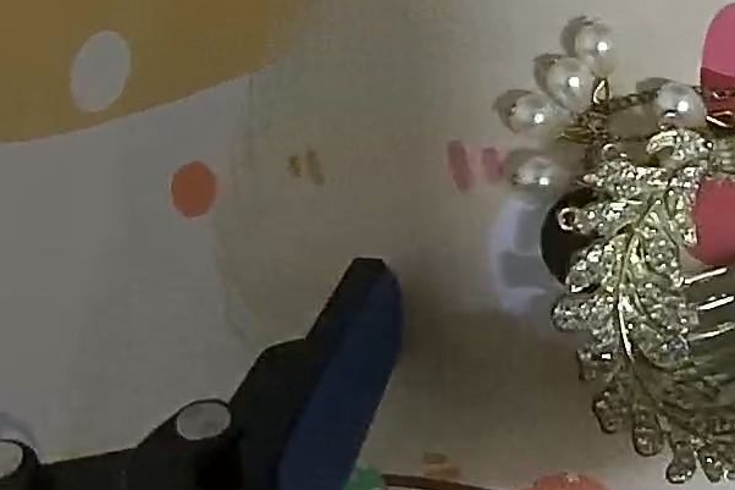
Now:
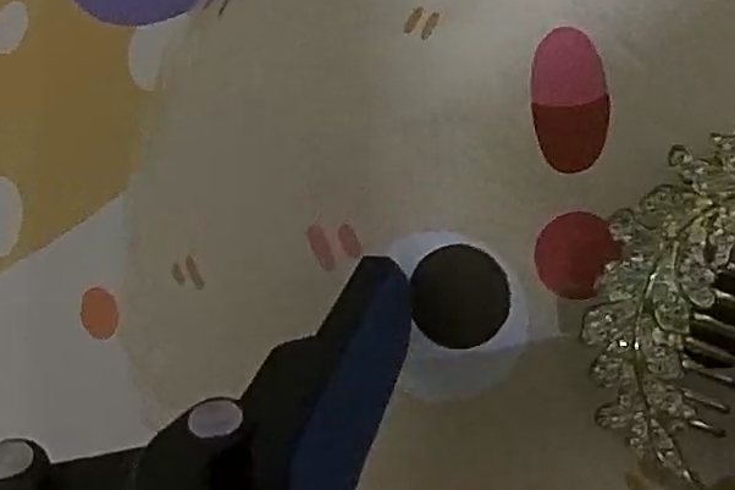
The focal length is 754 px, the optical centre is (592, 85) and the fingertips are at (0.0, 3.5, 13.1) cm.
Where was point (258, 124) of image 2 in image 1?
[418, 31]
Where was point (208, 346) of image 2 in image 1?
[309, 247]
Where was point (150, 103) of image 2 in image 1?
out of view
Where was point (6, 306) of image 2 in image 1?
[87, 164]
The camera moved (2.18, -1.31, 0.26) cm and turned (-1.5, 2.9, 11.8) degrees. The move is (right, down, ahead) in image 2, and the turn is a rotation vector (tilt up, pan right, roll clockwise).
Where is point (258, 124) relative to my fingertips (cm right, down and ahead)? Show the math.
Match in image 1: (418, 31)
Lens distortion: too large to triangulate
Depth by eye ≈ 13.1 cm
Right of the camera ≈ -6.2 cm
Down from the camera ≈ 0.7 cm
Offset = (right, down, depth) - fingertips = (-6.2, 0.7, 13.1) - (0.0, 3.5, 13.1) = (-6.2, -2.8, 0.0) cm
Would closing now pinch that exact spot? no
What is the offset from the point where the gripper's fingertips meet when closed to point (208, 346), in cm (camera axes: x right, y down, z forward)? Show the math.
Match in image 1: (309, 247)
Lens distortion: too large to triangulate
Depth by eye ≈ 12.2 cm
Right of the camera ≈ -7.2 cm
Down from the camera ≈ 4.9 cm
Offset = (right, down, depth) - fingertips = (-7.2, 4.9, 12.2) - (0.0, 3.5, 13.1) = (-7.2, 1.4, -0.9) cm
Would closing now pinch that exact spot? no
